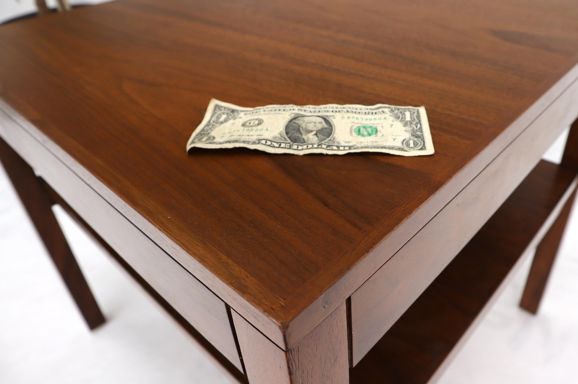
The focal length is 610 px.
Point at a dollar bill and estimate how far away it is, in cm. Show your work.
Location: (315, 128)
Opposite edges: (197, 127), (428, 130)
Size in the image = √((428 − 197)² + (130 − 127)²) = 231 px
Actual size ≈ 15.3 cm
Distance from the camera = focal length × actual size / size in the image = 610 × 15.3 / 231 = 40.4 cm
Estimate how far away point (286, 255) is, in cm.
31.5
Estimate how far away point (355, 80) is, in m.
0.467
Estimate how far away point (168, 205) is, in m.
0.355
